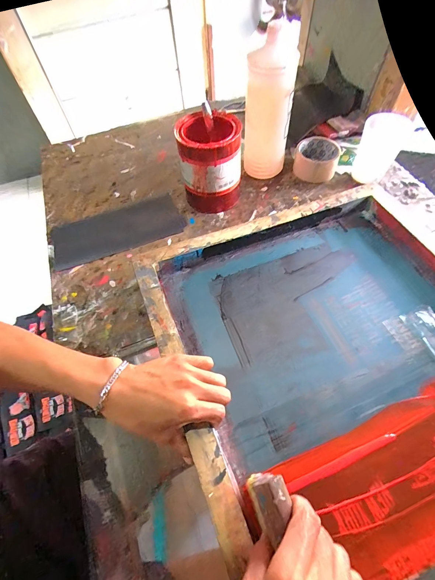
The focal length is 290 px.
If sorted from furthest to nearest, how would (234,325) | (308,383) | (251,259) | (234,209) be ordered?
(234,209), (251,259), (234,325), (308,383)

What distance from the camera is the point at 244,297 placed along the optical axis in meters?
0.445

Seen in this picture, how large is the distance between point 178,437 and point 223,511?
3.10 inches

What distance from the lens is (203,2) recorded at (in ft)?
4.717

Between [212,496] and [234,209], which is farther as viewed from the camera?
[234,209]

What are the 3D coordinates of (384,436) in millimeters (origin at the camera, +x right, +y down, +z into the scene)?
(195, 171, 337)

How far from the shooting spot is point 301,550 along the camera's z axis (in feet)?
0.631

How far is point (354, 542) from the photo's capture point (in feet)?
0.953

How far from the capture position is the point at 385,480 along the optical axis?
1.036 feet

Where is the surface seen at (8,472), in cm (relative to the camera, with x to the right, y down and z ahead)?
(-27.2, 23.7, 37.5)

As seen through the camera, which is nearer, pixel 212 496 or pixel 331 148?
pixel 212 496

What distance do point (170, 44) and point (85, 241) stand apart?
1396 mm

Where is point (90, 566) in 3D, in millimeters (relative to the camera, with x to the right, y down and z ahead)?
(-161, 351, 367)

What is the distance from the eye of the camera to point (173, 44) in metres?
1.424

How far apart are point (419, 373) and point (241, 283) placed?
267 millimetres

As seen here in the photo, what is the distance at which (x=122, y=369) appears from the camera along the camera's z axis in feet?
0.989

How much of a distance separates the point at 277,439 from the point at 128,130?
0.753m

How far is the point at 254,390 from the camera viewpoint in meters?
0.368

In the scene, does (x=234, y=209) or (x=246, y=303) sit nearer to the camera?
(x=246, y=303)

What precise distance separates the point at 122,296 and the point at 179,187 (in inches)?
10.67

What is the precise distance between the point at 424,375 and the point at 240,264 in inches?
11.62

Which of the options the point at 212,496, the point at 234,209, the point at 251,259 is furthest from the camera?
the point at 234,209

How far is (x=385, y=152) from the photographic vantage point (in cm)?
55.8
